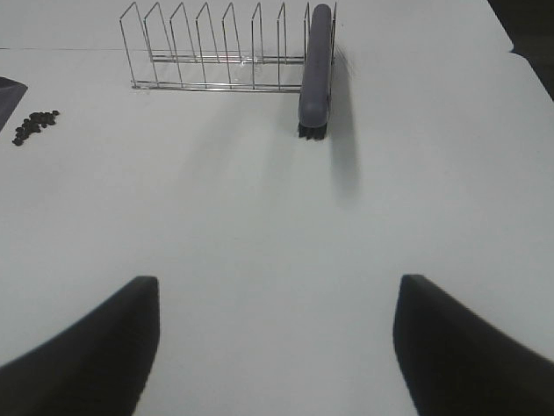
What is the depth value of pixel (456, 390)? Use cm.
approximately 8.9 cm
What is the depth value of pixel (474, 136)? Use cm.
approximately 54.0 cm
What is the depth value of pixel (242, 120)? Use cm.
approximately 58.1 cm
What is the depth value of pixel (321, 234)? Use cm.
approximately 44.3 cm
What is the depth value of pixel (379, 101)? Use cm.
approximately 60.1 cm
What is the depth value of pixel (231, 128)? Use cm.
approximately 57.0 cm
